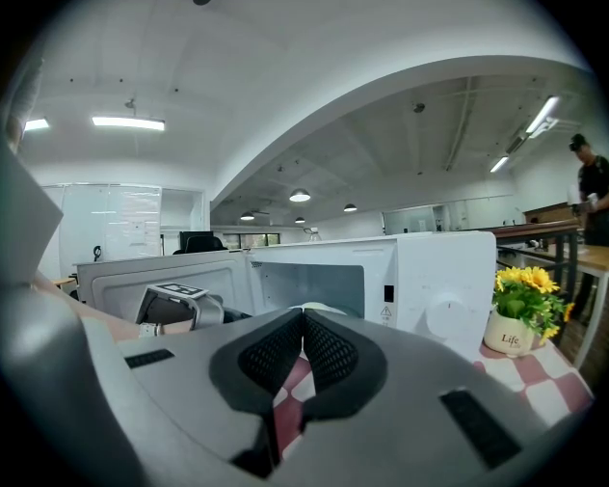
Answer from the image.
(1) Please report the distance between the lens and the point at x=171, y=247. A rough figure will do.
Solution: About 3.3 metres.
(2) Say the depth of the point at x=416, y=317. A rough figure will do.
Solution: About 0.1 metres.
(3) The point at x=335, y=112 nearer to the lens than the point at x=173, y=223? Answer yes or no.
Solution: Yes.
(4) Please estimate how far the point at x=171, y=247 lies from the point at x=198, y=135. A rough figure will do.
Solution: About 3.1 metres.
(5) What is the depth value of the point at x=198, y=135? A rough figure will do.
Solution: About 2.2 metres.
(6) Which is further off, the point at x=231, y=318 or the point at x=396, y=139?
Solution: The point at x=396, y=139.
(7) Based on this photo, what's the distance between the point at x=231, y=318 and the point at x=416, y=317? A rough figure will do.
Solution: About 0.2 metres.
